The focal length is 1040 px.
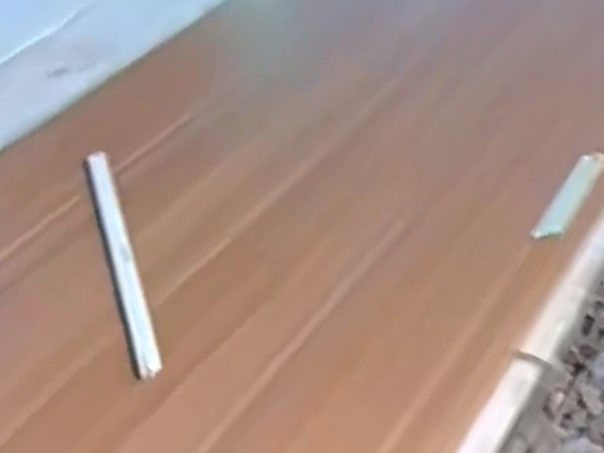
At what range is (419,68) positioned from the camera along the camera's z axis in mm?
1437

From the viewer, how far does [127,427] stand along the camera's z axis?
0.86 metres

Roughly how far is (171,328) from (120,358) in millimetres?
59

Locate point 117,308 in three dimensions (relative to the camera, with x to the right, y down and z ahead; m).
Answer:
(-0.174, 0.078, 0.983)

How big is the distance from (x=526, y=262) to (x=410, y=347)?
19.6 cm

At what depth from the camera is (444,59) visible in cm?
144.3

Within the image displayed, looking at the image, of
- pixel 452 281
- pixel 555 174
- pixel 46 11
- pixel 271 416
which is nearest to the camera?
pixel 271 416

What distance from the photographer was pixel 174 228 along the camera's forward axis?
1.11 metres

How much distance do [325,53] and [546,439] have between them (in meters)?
1.03

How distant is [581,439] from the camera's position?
2.21m

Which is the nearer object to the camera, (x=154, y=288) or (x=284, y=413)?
(x=284, y=413)

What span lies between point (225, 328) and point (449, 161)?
37.9 centimetres

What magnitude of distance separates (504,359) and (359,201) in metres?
0.25

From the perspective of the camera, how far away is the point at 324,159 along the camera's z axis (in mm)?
1236

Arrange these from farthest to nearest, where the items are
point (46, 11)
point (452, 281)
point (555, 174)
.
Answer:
point (46, 11) → point (555, 174) → point (452, 281)

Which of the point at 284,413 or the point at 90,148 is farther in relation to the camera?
the point at 90,148

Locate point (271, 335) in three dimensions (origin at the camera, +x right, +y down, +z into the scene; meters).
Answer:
(-0.027, 0.099, 0.949)

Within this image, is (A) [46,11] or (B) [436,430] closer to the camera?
(B) [436,430]

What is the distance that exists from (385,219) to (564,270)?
207 millimetres

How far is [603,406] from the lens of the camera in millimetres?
2284

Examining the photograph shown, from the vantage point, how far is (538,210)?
110.4 cm

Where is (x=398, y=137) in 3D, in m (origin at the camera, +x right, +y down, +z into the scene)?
(0.117, -0.107, 1.260)

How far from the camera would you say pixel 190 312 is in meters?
0.98
